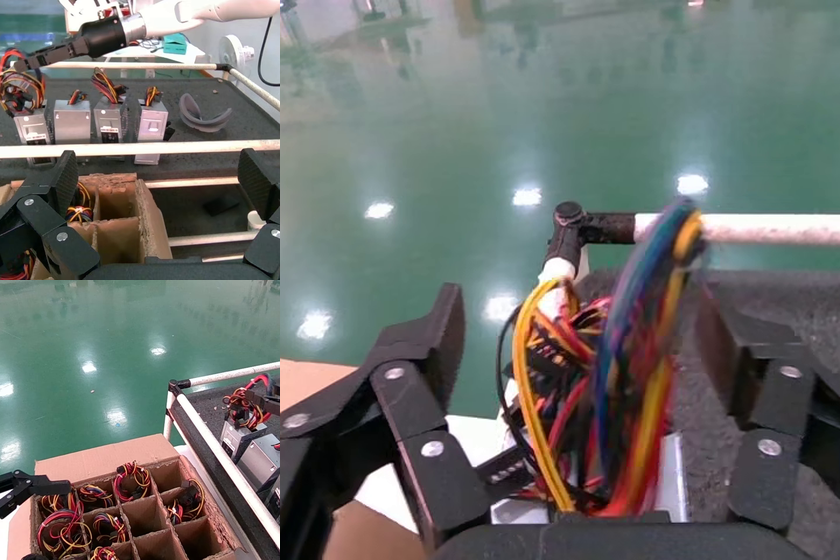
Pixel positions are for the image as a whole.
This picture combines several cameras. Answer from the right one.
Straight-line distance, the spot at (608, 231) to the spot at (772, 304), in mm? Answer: 168 millimetres
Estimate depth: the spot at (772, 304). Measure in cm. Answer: 48 centimetres
